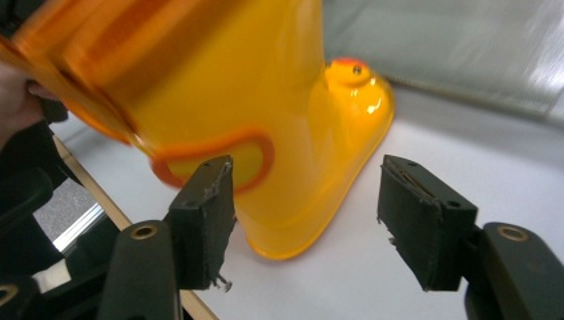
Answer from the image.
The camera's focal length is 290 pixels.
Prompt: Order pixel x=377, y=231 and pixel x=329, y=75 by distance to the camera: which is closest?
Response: Pixel x=377, y=231

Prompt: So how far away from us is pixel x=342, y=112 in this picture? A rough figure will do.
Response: About 25 centimeters

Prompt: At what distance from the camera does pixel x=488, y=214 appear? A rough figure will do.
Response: About 21 centimeters

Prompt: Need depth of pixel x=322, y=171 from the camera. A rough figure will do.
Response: About 21 centimeters

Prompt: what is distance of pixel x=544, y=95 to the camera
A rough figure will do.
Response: About 25 centimeters

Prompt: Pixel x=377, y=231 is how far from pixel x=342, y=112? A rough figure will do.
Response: About 10 centimeters

